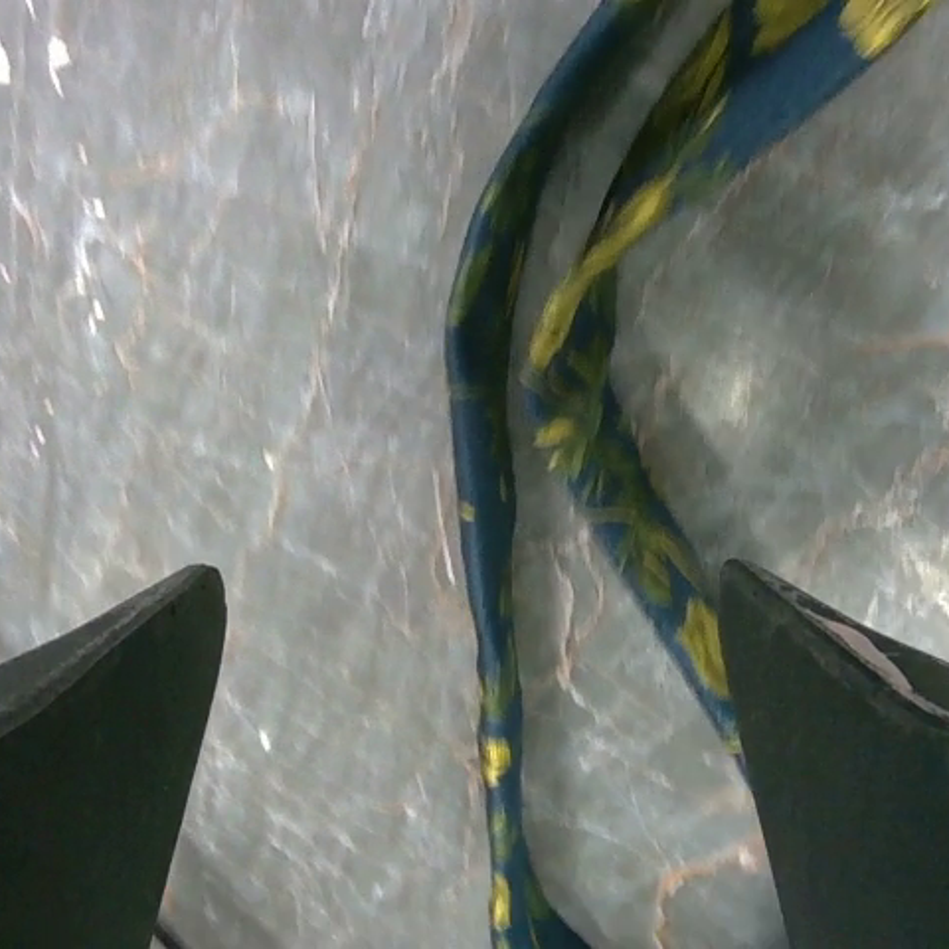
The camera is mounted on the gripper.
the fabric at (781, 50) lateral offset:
right 0.058 m
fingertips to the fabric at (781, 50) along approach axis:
0.077 m
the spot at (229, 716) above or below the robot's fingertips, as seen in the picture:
below
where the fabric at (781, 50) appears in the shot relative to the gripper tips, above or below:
above
